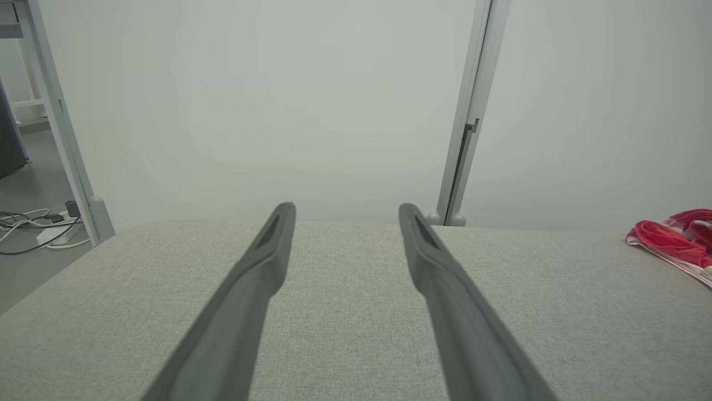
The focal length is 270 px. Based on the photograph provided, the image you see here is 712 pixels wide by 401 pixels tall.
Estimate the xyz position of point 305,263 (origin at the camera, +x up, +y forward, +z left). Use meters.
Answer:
(-0.093, 0.351, 0.064)

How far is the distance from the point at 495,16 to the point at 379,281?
608 millimetres

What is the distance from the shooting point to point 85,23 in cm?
59.9

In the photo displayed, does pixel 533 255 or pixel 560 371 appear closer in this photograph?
pixel 560 371

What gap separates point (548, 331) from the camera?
10.33 inches

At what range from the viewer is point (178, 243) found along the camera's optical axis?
0.395m

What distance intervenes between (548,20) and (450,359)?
0.763m

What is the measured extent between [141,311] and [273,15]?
59.8 centimetres

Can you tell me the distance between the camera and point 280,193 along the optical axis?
0.763 meters

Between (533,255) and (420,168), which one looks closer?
(533,255)

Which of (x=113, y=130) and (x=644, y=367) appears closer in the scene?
(x=644, y=367)

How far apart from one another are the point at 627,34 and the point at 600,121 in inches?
7.65

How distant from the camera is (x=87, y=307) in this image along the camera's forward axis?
0.275 meters

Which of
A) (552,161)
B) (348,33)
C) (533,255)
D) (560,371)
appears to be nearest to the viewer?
(560,371)

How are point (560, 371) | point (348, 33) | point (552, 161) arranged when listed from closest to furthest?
point (560, 371) → point (348, 33) → point (552, 161)

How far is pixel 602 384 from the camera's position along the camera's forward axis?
215 mm

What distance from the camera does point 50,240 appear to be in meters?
1.022

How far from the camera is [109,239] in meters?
0.428

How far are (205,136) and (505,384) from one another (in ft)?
2.608

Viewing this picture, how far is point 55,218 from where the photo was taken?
109.1cm

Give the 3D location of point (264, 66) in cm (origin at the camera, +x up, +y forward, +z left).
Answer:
(29.0, 63.1, 21.0)

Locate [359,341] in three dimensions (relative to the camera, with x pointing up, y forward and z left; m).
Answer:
(-0.138, 0.249, -0.004)

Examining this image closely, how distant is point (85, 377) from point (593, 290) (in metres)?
0.521
